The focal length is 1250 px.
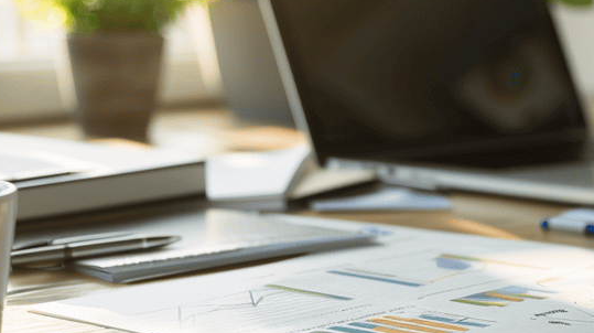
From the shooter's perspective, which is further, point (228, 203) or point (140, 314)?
point (228, 203)

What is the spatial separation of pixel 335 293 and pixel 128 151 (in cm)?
35

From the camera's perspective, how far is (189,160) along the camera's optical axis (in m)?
0.95

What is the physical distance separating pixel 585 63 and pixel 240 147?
0.88m

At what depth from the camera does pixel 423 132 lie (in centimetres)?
118

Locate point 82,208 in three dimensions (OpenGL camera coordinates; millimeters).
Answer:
(-149, -29, -877)

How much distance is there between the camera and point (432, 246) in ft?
2.67

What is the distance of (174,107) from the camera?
174 cm

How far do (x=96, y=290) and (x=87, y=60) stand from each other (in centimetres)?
73

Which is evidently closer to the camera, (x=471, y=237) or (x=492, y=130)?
(x=471, y=237)

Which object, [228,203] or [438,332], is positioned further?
[228,203]

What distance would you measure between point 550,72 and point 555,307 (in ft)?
2.33

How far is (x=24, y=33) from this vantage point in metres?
1.76

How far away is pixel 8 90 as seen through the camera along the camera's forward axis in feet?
5.28

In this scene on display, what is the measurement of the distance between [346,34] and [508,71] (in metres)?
0.21

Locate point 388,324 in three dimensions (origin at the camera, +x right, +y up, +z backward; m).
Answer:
(0.04, -0.08, -0.61)

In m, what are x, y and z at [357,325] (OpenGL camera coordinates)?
(0.03, -0.08, -0.61)

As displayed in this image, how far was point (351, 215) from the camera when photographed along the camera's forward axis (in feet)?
3.10

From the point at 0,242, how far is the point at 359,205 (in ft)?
1.52

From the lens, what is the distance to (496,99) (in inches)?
49.6

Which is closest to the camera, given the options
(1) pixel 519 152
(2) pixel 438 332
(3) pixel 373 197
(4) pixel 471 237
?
(2) pixel 438 332

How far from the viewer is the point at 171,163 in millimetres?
936

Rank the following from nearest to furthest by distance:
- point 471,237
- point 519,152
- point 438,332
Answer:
1. point 438,332
2. point 471,237
3. point 519,152
